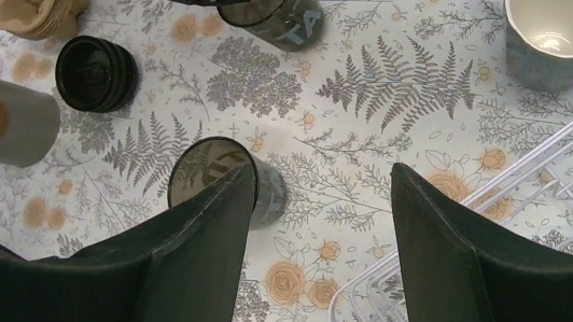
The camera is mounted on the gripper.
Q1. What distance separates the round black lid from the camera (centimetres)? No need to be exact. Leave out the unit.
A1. 51

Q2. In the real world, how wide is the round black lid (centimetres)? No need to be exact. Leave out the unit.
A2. 10

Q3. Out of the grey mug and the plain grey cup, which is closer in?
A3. grey mug

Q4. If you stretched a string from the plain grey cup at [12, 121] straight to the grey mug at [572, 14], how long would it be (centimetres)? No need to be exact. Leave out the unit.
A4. 60

